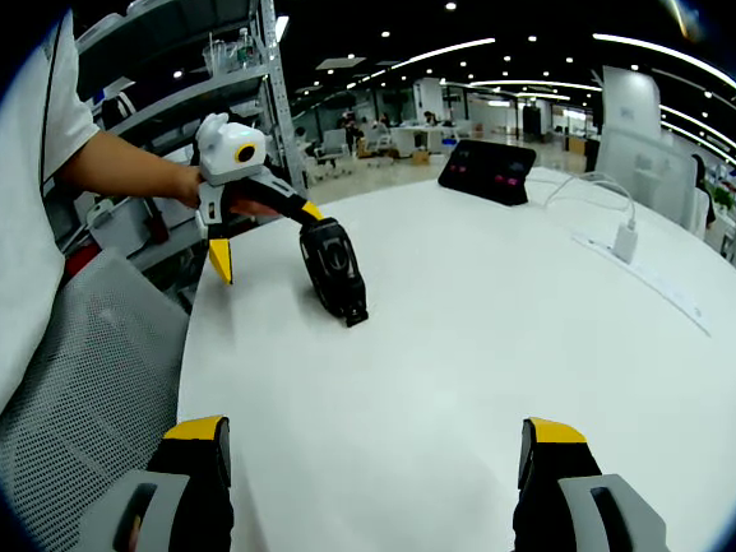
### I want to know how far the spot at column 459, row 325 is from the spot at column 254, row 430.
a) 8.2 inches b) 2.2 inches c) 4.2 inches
a) 8.2 inches

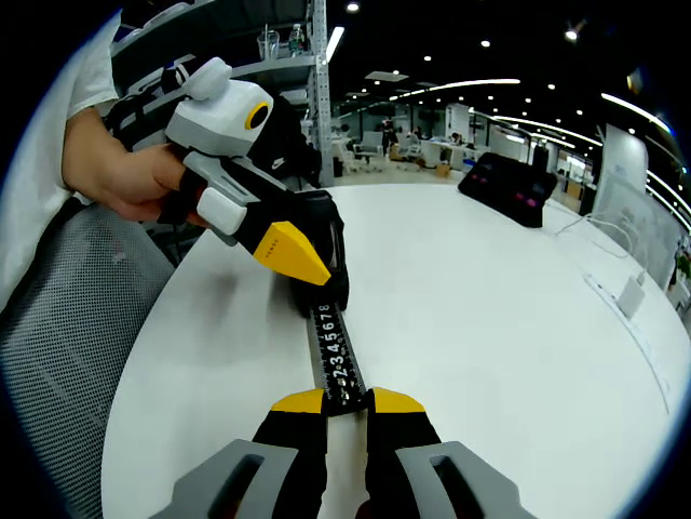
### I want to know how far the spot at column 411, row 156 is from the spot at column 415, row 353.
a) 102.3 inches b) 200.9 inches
b) 200.9 inches

